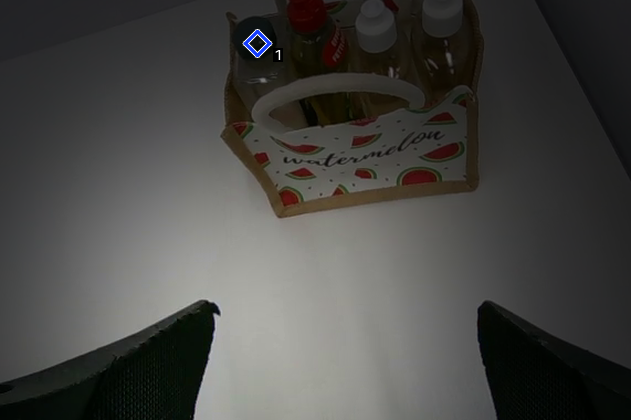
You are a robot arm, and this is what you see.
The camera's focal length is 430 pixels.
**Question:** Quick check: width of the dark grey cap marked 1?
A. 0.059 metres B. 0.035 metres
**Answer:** B. 0.035 metres

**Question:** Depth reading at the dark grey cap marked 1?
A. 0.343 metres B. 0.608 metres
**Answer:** A. 0.343 metres

